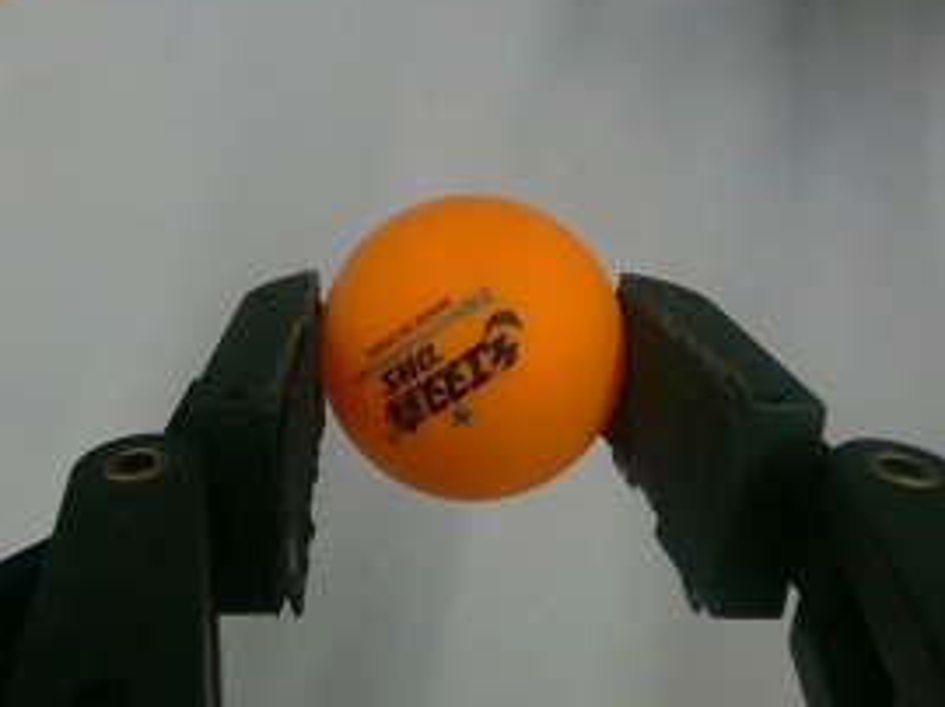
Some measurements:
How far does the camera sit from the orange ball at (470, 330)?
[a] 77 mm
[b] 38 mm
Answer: a
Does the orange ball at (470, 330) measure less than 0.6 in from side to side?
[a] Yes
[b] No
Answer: b
